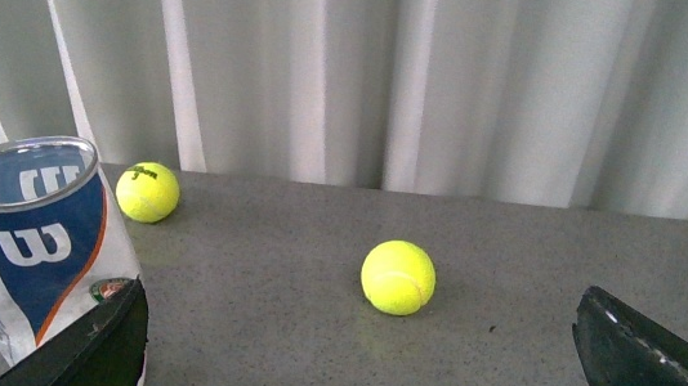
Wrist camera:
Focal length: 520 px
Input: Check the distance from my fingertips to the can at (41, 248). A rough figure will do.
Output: Close to 23 centimetres.
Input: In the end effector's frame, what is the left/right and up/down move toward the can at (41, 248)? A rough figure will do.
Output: It's 15 centimetres left and 10 centimetres down in the gripper's frame.
